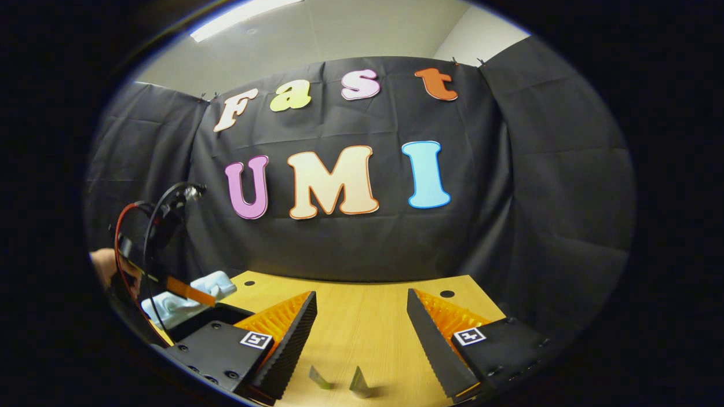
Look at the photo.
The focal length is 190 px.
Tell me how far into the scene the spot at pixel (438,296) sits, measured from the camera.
566 mm
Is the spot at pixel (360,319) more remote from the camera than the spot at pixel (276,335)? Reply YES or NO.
YES
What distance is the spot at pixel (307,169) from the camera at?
738 mm
